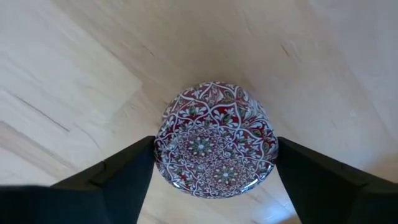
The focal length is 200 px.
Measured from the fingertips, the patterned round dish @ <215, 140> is 0.7 inches away.
